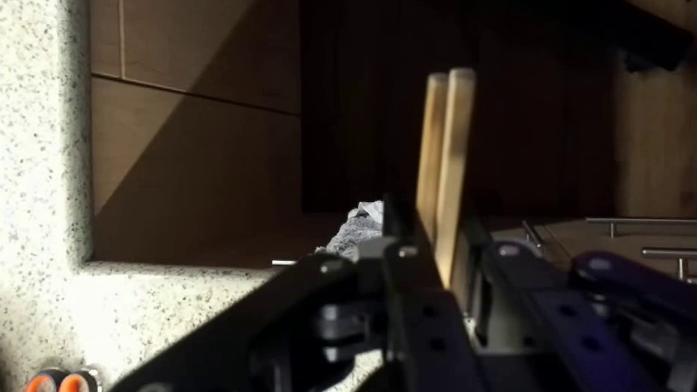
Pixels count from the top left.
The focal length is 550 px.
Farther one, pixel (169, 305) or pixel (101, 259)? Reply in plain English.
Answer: Pixel (101, 259) sits farther back.
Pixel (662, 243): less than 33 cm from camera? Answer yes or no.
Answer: No.
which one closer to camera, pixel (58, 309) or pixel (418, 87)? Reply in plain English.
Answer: Pretty sure it's pixel (58, 309).
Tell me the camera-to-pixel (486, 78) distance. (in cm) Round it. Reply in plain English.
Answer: Looks like 121 cm.
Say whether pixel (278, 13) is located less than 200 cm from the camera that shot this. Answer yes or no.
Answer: Yes.
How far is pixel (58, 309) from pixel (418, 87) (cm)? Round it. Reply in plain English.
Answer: Roughly 92 cm in a straight line.
